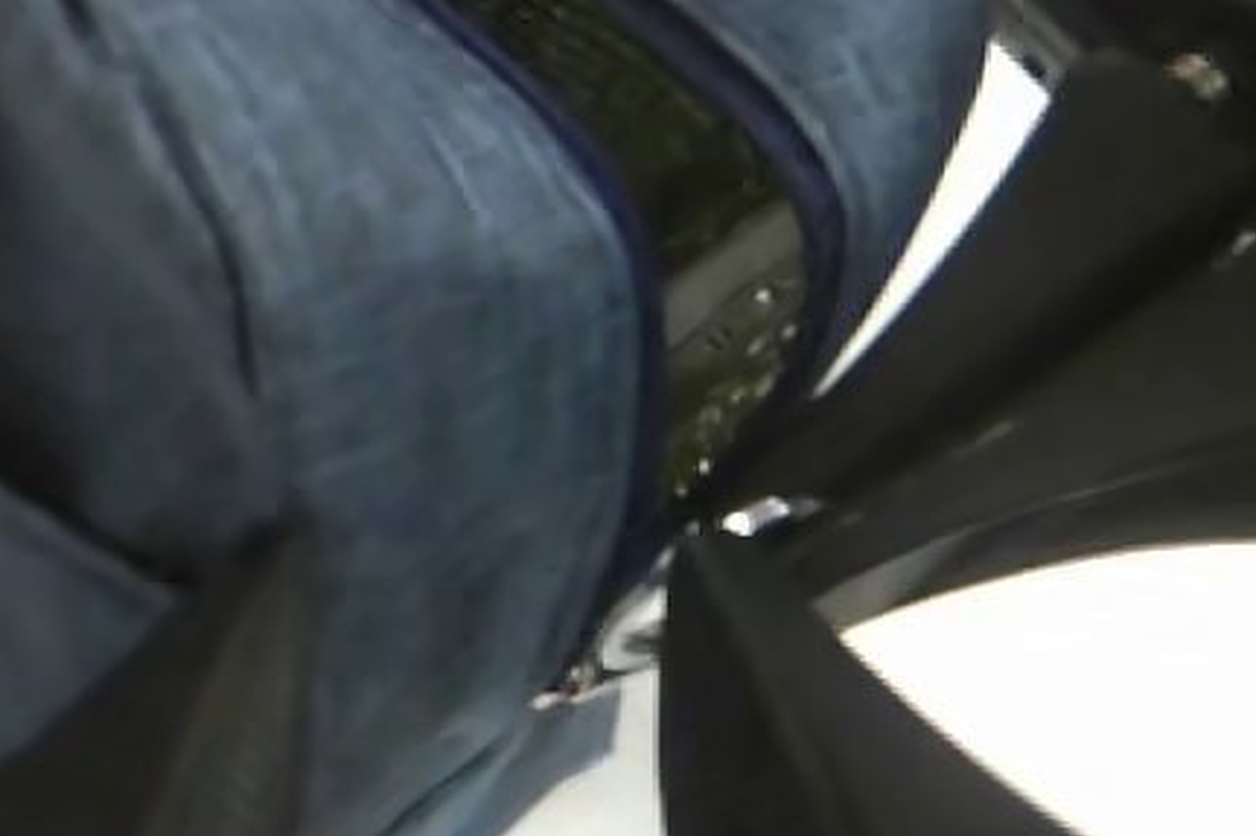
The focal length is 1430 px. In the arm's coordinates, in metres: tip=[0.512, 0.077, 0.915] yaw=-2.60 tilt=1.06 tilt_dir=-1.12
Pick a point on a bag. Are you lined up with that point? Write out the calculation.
Bag: pixel (202, 50)
Going straight down, the gripper lands at: (451, 727)
Offset right in the picture ≈ -0.029 m
Offset up in the picture ≈ 0.034 m
Picture right, in the arm's axes = (cos(yaw), sin(yaw)) = (cos(-2.60), sin(-2.60)) = (-0.857, -0.516)
Picture up, in the arm's axes = (-sin(yaw), cos(yaw)) = (0.516, -0.857)
Move = offset right × picture right + offset up × picture up = -0.029 × (-0.857, -0.516) + 0.034 × (0.516, -0.857) = (0.042, -0.014) m
New position = tip + move = (0.512, 0.077) + (0.042, -0.014) = (0.554, 0.063) m
Distance to move = √(0.042² + (-0.014)²) = 0.044 m
Lined up (within 0.02 m)? 0.044 ≥ 0.02, so no
